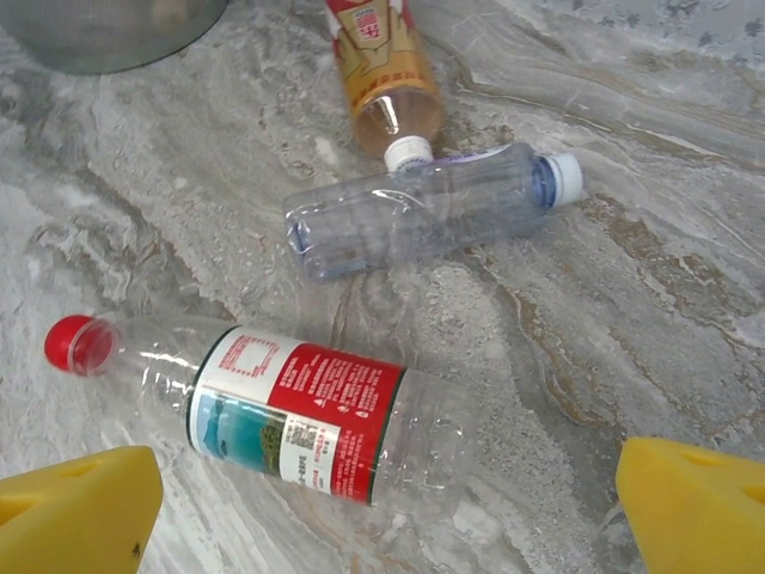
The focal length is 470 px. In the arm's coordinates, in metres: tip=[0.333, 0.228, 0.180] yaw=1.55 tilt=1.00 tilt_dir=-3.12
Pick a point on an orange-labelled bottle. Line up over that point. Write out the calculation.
Orange-labelled bottle: at (380, 65)
Where the gripper would land: (411, 531)
Gap right in the picture: about -0.007 m
Gap up in the picture: about 0.269 m
Picture right, in the arm's axes = (cos(yaw), sin(yaw)) = (cos(1.55), sin(1.55)) = (0.021, 1.000)
Picture up, in the arm's axes = (-sin(yaw), cos(yaw)) = (-1.000, 0.021)
Move = gap right * picture right + gap up * picture up = -0.007 * (0.021, 1.000) + 0.269 * (-1.000, 0.021) = (-0.269, -0.001) m
Goal = tip + move = (0.333, 0.228) + (-0.269, -0.001) = (0.064, 0.227) m
Length of the move = sqrt((-0.269)^2 + (-0.001)^2) = 0.269 m
Lined up already (within 0.02 m)? 0.269 >= 0.02, so no
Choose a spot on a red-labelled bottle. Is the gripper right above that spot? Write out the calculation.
Red-labelled bottle: at (299, 420)
Where the gripper would land: (411, 531)
Gap right in the picture: about -0.045 m
Gap up in the picture: about 0.039 m
Picture right, in the arm's axes = (cos(yaw), sin(yaw)) = (cos(1.55), sin(1.55)) = (0.021, 1.000)
Picture up, in the arm's axes = (-sin(yaw), cos(yaw)) = (-1.000, 0.021)
Move = gap right * picture right + gap up * picture up = -0.045 * (0.021, 1.000) + 0.039 * (-1.000, 0.021) = (-0.040, -0.044) m
Goal = tip + move = (0.333, 0.228) + (-0.040, -0.044) = (0.293, 0.184) m
Length of the move = sqrt((-0.040)^2 + (-0.044)^2) = 0.059 m
Lined up (within 0.02 m)? 0.059 >= 0.02, so no
